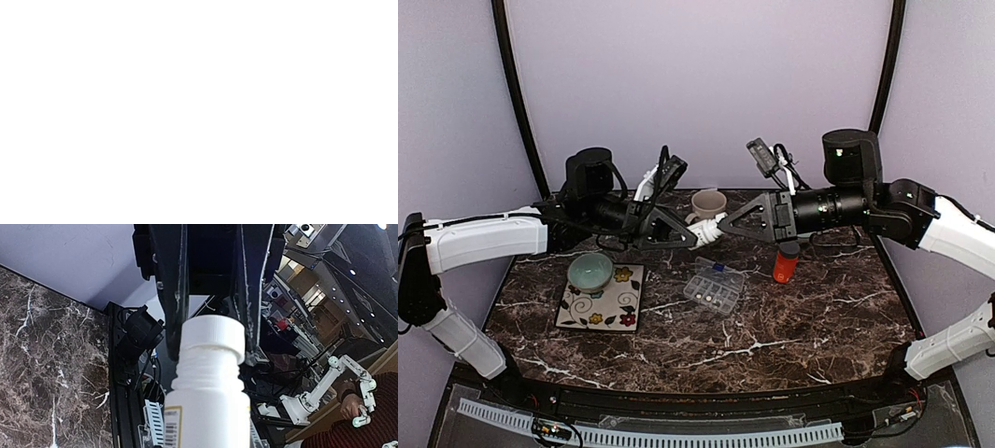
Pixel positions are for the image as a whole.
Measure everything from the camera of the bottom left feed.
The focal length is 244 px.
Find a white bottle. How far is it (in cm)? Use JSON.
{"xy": [207, 438], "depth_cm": 7.3}
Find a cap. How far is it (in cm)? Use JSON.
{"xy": [214, 334], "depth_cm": 9.0}
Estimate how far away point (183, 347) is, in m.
0.093
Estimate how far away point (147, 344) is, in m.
0.518
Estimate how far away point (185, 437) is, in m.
0.075
